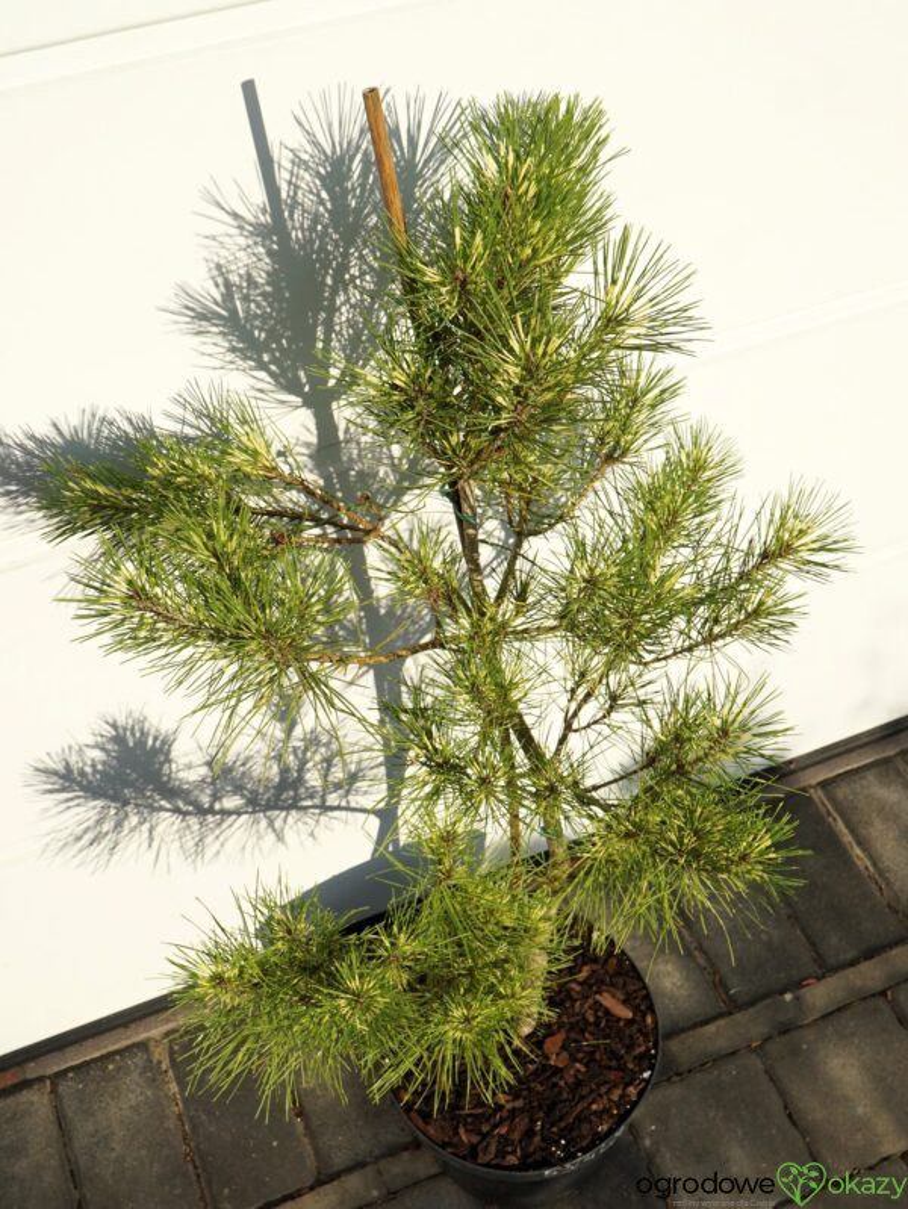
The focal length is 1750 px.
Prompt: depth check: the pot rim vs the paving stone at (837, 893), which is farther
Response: Of the two, the pot rim and the paving stone at (837, 893), the farther is the paving stone.

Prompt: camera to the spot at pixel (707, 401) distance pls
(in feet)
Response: The camera is separated from the spot at pixel (707, 401) by 4.8 feet.

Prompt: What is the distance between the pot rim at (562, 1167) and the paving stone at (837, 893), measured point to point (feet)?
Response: distance from the pot rim at (562, 1167) to the paving stone at (837, 893) is roughly 1.5 feet

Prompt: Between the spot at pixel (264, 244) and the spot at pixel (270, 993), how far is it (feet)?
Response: Measured point to point, the spot at pixel (270, 993) and the spot at pixel (264, 244) are 1.8 feet apart.

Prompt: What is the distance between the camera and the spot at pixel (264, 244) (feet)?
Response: The spot at pixel (264, 244) appears at a camera distance of 4.0 feet.

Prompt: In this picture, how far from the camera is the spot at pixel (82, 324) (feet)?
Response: The distance from the camera to the spot at pixel (82, 324) is 4.0 feet.

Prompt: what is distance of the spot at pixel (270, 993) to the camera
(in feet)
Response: The spot at pixel (270, 993) has a depth from the camera of 4.2 feet.

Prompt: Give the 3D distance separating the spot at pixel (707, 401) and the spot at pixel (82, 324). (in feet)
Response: Going straight from the spot at pixel (707, 401) to the spot at pixel (82, 324) covers 1.7 feet.

